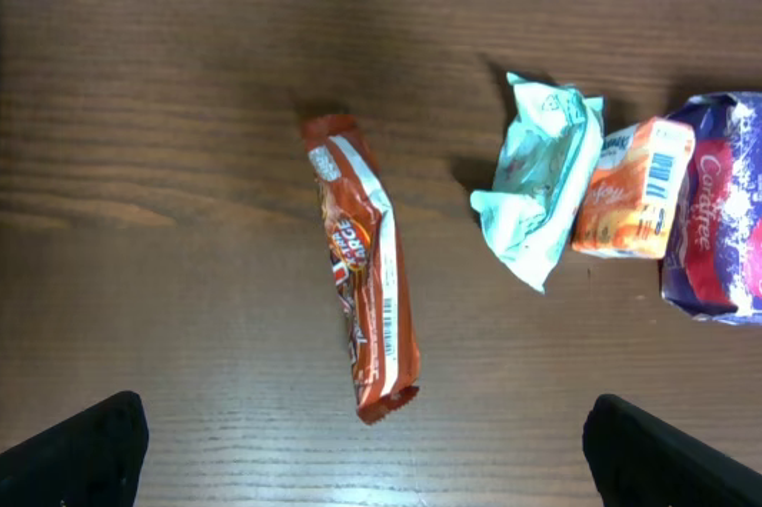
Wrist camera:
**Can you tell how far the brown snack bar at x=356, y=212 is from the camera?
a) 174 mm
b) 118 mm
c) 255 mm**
c

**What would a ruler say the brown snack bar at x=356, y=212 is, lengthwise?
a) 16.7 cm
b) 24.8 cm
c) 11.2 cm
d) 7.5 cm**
a

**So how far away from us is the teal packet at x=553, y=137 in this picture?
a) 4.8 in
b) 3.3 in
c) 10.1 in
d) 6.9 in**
c

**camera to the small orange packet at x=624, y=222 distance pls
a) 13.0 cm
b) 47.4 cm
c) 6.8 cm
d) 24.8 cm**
d

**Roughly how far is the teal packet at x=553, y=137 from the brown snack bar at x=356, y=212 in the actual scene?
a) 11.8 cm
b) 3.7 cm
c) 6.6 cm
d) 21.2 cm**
a

